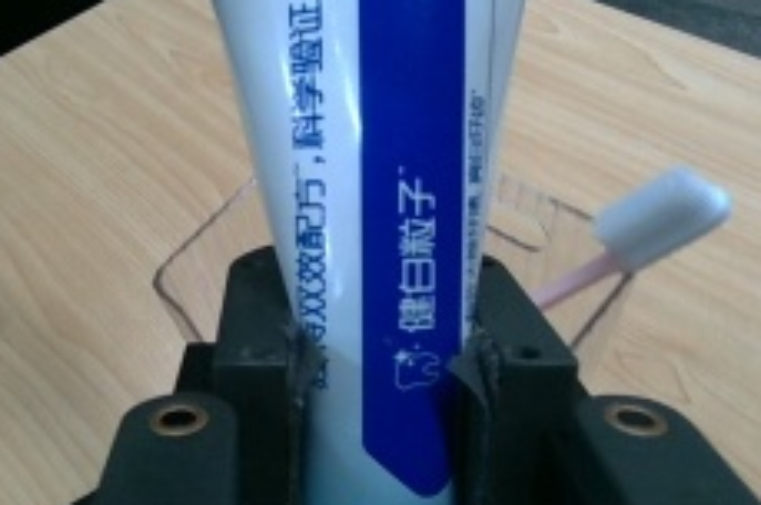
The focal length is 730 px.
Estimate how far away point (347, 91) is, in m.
0.071
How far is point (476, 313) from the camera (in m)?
0.084
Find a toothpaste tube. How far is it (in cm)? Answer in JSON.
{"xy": [407, 181], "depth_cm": 7.4}
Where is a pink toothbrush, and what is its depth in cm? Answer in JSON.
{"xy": [633, 234], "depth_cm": 17.2}
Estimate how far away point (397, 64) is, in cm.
7.0
